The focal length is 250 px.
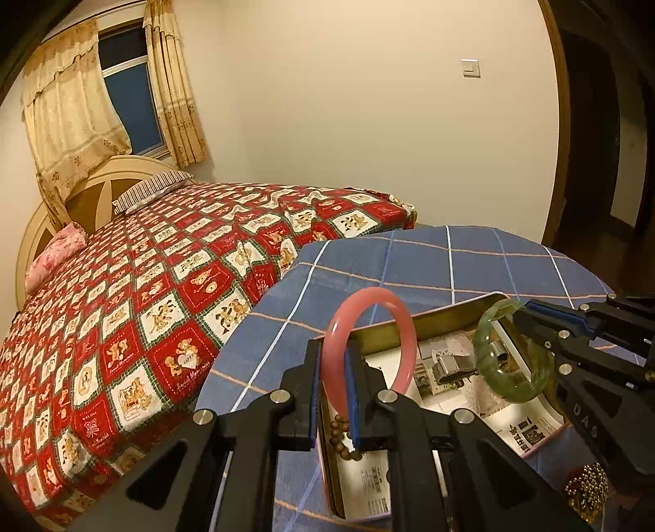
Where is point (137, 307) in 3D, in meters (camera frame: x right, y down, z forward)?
(-0.343, 0.045, 0.352)

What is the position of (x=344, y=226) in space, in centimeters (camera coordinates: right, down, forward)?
(2.9, -10.7, 48.0)

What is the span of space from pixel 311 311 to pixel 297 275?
6.1 centimetres

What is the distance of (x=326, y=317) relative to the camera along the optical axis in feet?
0.95

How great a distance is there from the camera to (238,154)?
2.13 meters

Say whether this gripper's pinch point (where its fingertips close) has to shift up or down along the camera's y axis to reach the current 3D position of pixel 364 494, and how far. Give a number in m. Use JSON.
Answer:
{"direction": "down", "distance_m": 0.122}

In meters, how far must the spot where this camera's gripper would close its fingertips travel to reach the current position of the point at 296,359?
0.13

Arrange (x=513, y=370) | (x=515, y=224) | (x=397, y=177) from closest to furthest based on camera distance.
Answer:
(x=513, y=370)
(x=515, y=224)
(x=397, y=177)

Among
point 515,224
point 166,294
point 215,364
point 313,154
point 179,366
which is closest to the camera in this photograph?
point 215,364

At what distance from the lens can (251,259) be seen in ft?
1.34

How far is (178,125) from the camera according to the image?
1.50 meters

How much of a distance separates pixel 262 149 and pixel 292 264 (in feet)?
6.98

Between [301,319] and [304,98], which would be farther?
[304,98]

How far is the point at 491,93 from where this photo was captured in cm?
75.2

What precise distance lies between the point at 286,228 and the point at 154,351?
12.44 inches

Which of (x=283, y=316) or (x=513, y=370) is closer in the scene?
(x=513, y=370)

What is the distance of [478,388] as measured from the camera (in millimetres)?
186

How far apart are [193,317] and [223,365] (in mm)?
122

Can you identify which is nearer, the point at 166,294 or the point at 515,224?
the point at 166,294

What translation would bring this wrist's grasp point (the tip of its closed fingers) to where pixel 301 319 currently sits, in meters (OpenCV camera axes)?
(-0.033, 0.009, 0.159)

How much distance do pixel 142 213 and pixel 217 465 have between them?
5.369ft

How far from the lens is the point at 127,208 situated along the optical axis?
1.23m

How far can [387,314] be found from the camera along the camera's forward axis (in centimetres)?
28.5

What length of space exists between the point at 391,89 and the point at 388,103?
0.300 ft

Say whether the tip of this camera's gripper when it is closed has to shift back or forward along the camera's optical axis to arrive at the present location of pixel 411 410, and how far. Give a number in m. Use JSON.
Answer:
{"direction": "back", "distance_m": 0.065}

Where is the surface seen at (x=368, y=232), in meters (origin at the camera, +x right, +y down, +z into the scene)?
(0.072, -0.092, 0.462)

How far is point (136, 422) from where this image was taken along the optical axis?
208mm
